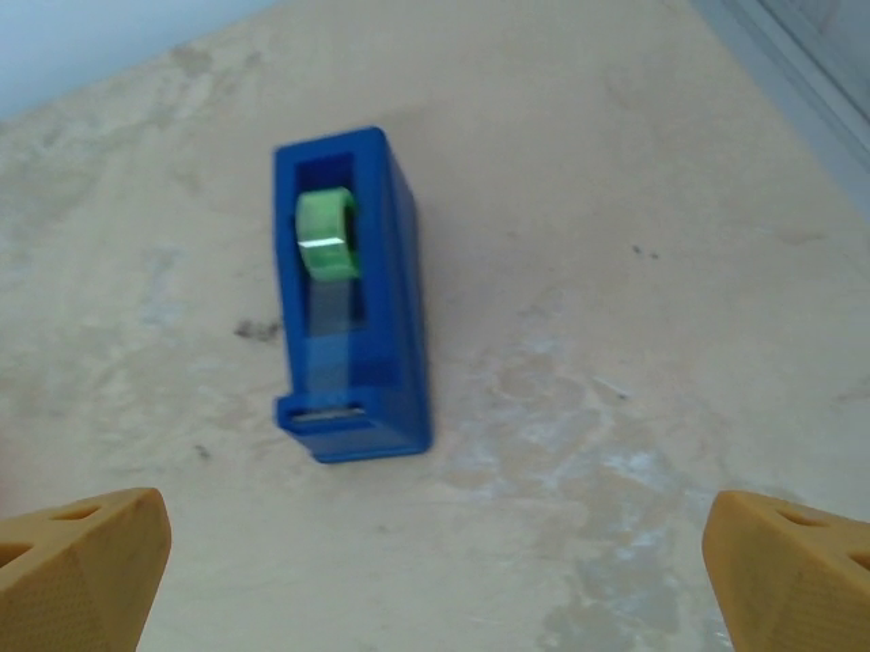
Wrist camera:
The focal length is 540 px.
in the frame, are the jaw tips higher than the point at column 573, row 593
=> Yes.
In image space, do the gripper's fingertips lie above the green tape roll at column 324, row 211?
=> No.
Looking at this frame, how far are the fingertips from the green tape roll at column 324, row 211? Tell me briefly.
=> About 17.0 centimeters.
